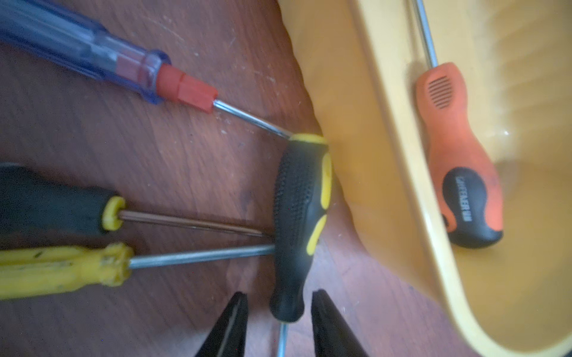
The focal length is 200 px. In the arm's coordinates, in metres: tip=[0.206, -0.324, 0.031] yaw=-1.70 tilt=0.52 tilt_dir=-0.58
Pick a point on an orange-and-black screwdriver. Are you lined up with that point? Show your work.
Orange-and-black screwdriver: at (458, 147)
Where the gripper would land: (281, 297)
Gap right in the image ≈ 0.100 m
Gap up in the image ≈ 0.069 m
Image right, in the arm's axes = (cos(yaw), sin(yaw)) = (cos(-1.70), sin(-1.70)) = (-0.129, -0.992)
Image up, in the arm's axes = (-sin(yaw), cos(yaw)) = (0.992, -0.129)
Move = gap right × image right + gap up × image up = 0.100 × (-0.129, -0.992) + 0.069 × (0.992, -0.129) = (0.056, -0.108) m
Target = tip + move = (0.206, -0.324) + (0.056, -0.108) = (0.262, -0.432) m
Distance to move = √(0.056² + (-0.108)²) = 0.122 m
Lined up (within 0.02 m)? 0.122 ≥ 0.02, so no
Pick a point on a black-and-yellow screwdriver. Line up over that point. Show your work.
Black-and-yellow screwdriver: at (298, 215)
Where the gripper would land: (281, 297)
Gap right in the image ≈ 0.005 m
Gap up in the image ≈ 0.037 m
Image right, in the arm's axes = (cos(yaw), sin(yaw)) = (cos(-1.70), sin(-1.70)) = (-0.129, -0.992)
Image up, in the arm's axes = (-sin(yaw), cos(yaw)) = (0.992, -0.129)
Move = gap right × image right + gap up × image up = 0.005 × (-0.129, -0.992) + 0.037 × (0.992, -0.129) = (0.036, -0.010) m
Target = tip + move = (0.206, -0.324) + (0.036, -0.010) = (0.242, -0.334) m
Distance to move = √(0.036² + (-0.010)²) = 0.037 m
Lined up to begin with (within 0.02 m)? 0.037 ≥ 0.02, so no
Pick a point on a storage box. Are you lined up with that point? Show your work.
Storage box: at (355, 123)
Where the gripper would land: (281, 297)
Gap right in the image ≈ 0.022 m
Gap up in the image ≈ 0.071 m
Image right, in the arm's axes = (cos(yaw), sin(yaw)) = (cos(-1.70), sin(-1.70)) = (-0.129, -0.992)
Image up, in the arm's axes = (-sin(yaw), cos(yaw)) = (0.992, -0.129)
Move = gap right × image right + gap up × image up = 0.022 × (-0.129, -0.992) + 0.071 × (0.992, -0.129) = (0.068, -0.031) m
Target = tip + move = (0.206, -0.324) + (0.068, -0.031) = (0.274, -0.355) m
Distance to move = √(0.068² + (-0.031)²) = 0.075 m
Lined up (within 0.02 m)? 0.075 ≥ 0.02, so no
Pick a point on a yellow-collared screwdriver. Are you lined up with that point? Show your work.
Yellow-collared screwdriver: at (52, 203)
Where the gripper would land: (281, 297)
Gap right in the image ≈ -0.090 m
Gap up in the image ≈ 0.044 m
Image right, in the arm's axes = (cos(yaw), sin(yaw)) = (cos(-1.70), sin(-1.70)) = (-0.129, -0.992)
Image up, in the arm's axes = (-sin(yaw), cos(yaw)) = (0.992, -0.129)
Move = gap right × image right + gap up × image up = -0.090 × (-0.129, -0.992) + 0.044 × (0.992, -0.129) = (0.055, 0.084) m
Target = tip + move = (0.206, -0.324) + (0.055, 0.084) = (0.261, -0.240) m
Distance to move = √(0.055² + 0.084²) = 0.100 m
Lined up (within 0.02 m)? 0.100 ≥ 0.02, so no
